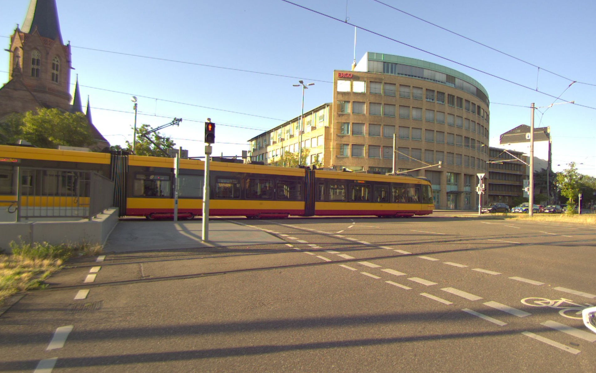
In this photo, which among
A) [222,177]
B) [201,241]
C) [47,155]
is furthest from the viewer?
[222,177]

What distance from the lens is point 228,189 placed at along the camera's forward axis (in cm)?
1917

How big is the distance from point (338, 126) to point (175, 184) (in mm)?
51403

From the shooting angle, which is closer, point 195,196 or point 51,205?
point 51,205

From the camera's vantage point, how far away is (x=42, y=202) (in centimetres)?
1398

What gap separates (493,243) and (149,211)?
605 inches

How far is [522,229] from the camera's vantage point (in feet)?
46.2

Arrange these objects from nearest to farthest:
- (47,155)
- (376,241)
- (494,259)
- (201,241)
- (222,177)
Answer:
(494,259), (201,241), (376,241), (47,155), (222,177)

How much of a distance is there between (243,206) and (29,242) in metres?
12.1

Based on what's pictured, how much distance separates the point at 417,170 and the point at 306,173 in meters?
40.1

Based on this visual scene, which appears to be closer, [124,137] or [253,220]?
[253,220]

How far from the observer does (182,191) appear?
1677 centimetres

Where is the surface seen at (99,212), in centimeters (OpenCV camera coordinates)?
(-615, 77, 957)

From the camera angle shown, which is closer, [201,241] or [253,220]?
[201,241]

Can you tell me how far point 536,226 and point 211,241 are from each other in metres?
16.7

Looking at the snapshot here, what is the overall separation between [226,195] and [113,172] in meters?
5.76

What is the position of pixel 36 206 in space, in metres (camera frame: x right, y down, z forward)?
(-10.88, 0.82, 12.83)

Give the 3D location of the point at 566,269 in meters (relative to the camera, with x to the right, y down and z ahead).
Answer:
(5.52, 1.62, 6.25)

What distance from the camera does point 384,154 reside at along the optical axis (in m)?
52.9

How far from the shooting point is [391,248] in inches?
324

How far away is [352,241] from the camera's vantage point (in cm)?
921

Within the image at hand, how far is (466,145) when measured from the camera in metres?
61.3

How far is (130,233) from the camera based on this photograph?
885cm
